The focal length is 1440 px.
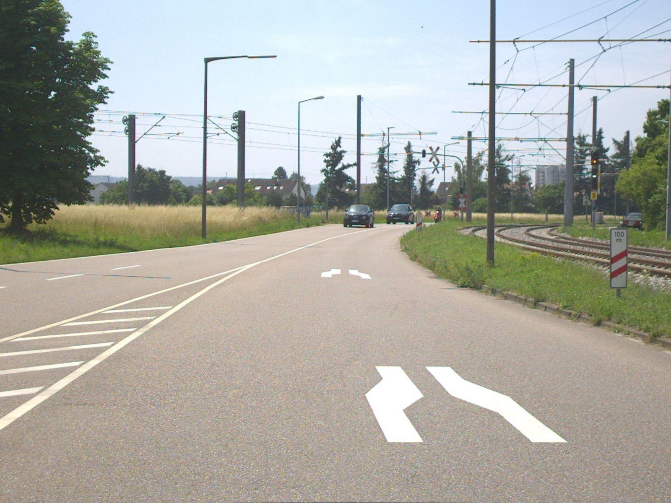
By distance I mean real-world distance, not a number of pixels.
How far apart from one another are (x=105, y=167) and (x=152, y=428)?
151 feet

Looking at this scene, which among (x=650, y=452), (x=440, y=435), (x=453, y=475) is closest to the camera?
(x=453, y=475)

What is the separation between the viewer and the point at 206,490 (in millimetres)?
8176

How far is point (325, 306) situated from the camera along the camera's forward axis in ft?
80.8

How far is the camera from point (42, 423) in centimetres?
1064

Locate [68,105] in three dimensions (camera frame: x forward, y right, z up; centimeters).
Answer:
(5483, -1020, 553)

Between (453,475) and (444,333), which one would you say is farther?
(444,333)

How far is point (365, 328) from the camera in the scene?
1987 cm

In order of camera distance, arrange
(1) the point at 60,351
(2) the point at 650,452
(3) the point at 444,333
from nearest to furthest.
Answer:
(2) the point at 650,452 < (1) the point at 60,351 < (3) the point at 444,333

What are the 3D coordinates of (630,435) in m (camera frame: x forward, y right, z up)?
(10.48, 2.16, -1.33)

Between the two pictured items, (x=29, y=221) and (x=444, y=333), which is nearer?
(x=444, y=333)

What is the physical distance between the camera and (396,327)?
2019 cm

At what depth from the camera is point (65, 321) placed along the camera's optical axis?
20.3m

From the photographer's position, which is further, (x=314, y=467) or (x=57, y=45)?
(x=57, y=45)

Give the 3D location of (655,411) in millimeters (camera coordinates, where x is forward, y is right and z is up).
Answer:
(11854, 2641, -1314)

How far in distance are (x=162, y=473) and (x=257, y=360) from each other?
675 centimetres

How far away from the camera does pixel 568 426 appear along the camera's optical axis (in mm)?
10902

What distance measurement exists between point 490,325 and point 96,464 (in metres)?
12.6

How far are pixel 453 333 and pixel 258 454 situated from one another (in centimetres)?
995

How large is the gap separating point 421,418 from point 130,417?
226 centimetres

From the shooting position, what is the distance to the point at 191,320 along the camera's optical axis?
68.4ft

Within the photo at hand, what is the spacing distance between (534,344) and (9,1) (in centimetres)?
3939

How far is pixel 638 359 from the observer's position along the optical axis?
1612 cm
